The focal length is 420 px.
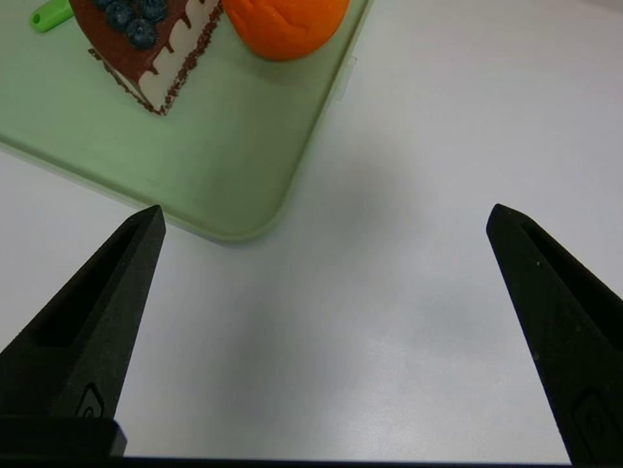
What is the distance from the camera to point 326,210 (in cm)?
26.2

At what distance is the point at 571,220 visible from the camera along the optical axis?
0.855 feet

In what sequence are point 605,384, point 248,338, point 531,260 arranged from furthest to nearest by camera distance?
1. point 248,338
2. point 531,260
3. point 605,384

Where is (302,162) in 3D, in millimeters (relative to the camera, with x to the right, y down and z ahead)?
(-6, -44, 261)

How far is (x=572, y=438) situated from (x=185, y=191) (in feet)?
0.761

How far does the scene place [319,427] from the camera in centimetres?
24.9

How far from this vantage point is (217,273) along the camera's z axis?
258 millimetres

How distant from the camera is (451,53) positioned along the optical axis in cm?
27.2

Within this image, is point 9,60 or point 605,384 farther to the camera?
point 9,60

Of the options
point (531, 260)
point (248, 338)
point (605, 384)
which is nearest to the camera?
point (605, 384)

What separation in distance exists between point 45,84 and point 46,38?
1.27 inches

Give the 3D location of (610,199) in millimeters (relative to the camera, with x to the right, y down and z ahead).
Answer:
(180, -21, 262)

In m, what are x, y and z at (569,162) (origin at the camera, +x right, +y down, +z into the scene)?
(0.157, -0.043, 0.264)

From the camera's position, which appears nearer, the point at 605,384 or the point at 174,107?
the point at 605,384

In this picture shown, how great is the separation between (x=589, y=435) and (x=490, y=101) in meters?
0.235

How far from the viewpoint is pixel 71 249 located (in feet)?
0.854

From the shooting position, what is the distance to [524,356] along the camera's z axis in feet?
0.828

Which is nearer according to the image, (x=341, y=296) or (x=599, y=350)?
(x=599, y=350)

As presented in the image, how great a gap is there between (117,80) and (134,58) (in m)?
0.042

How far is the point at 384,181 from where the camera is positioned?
0.865ft

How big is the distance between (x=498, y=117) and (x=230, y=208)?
0.575ft

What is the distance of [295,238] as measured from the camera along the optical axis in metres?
0.260

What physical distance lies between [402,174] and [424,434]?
155 millimetres
